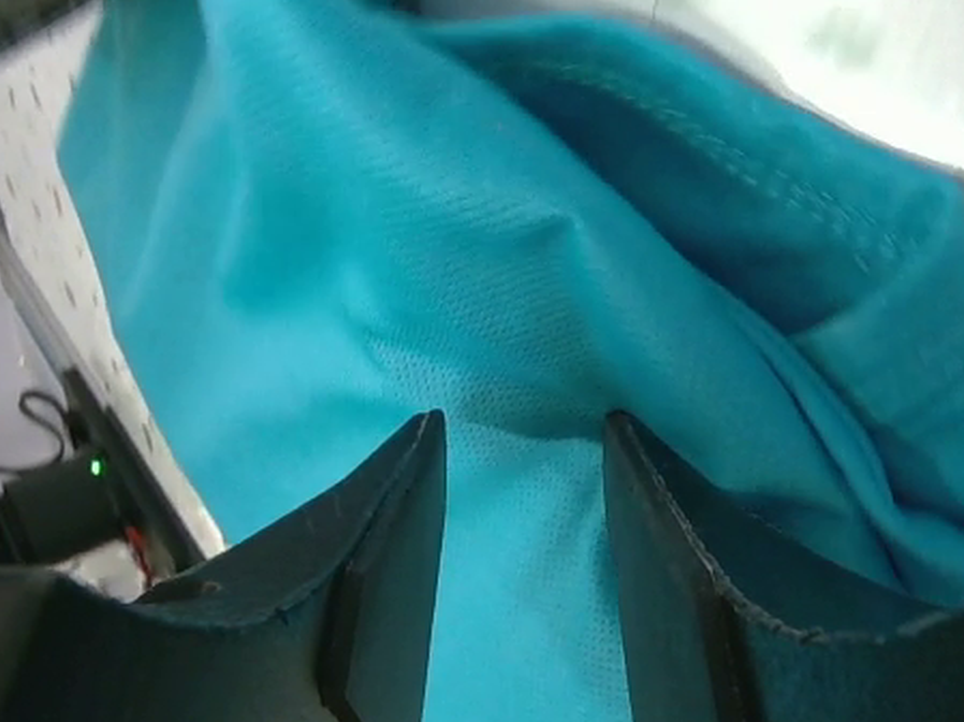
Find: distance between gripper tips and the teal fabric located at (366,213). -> Something like 4.7cm.
